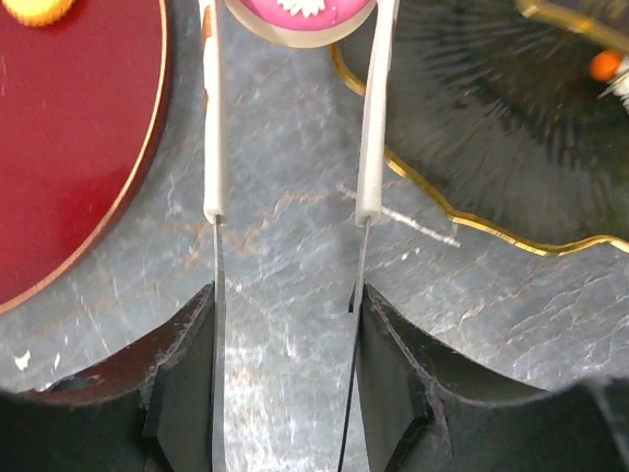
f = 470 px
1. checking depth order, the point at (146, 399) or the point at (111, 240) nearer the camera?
point at (146, 399)
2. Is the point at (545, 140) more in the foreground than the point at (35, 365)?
Yes.
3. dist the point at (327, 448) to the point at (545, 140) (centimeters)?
18.8
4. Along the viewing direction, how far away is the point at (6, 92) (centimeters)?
27.9
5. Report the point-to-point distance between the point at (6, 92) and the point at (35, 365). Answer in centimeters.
16.6
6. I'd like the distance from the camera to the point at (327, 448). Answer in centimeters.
24.2
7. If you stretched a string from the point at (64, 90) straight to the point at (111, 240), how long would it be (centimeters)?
9.5
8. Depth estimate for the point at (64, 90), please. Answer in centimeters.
27.4
